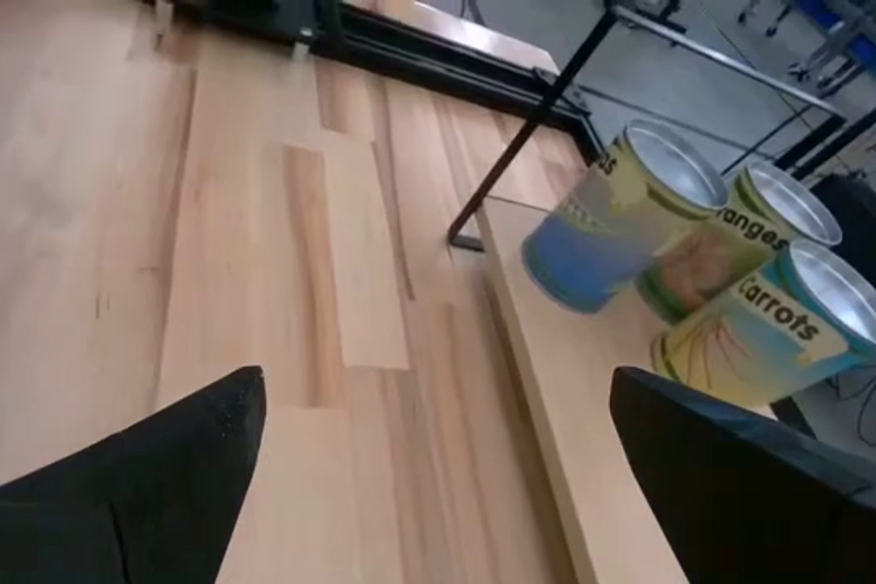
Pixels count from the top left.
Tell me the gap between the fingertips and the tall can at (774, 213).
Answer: roughly 11.3 in
